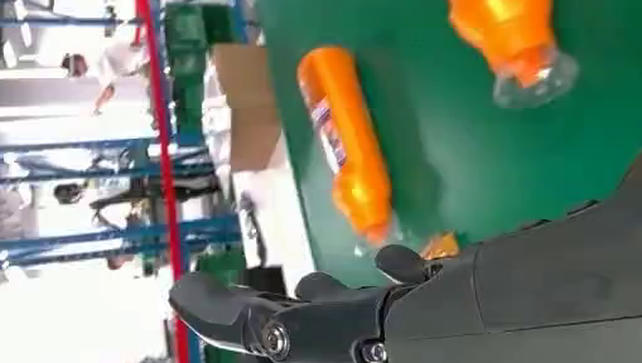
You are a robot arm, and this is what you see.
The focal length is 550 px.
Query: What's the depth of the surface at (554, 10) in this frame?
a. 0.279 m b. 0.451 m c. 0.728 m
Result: b
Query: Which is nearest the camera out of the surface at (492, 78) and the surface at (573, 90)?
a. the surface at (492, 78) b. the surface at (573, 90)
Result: b
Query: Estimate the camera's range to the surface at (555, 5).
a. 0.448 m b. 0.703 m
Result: a
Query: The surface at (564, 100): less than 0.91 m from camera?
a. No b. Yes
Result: b
